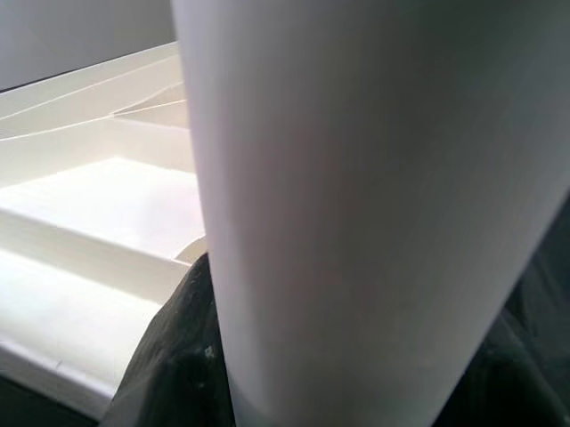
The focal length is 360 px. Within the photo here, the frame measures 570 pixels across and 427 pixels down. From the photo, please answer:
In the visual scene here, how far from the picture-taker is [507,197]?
5.1 centimetres

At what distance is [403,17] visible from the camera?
0.131ft

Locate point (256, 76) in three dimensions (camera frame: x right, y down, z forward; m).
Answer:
(-0.004, -0.017, 0.047)

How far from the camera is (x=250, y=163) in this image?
5.2 centimetres

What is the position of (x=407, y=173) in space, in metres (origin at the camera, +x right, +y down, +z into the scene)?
(0.016, -0.005, 0.048)

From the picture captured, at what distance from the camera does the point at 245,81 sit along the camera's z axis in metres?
0.047

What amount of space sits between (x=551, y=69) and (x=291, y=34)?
0.032 meters

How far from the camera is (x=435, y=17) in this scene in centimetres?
4.0

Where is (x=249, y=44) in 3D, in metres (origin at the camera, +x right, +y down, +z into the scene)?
(-0.004, -0.021, 0.045)

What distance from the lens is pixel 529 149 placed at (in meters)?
0.048

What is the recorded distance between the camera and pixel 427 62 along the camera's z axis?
42mm

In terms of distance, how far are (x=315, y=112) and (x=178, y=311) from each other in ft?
0.138

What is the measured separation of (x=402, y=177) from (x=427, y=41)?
17mm

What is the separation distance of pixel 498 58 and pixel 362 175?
0.068 feet

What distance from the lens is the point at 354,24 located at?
0.135 feet

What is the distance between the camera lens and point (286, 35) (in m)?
0.043

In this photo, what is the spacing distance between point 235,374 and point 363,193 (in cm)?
3.8

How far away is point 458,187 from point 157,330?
0.054 m
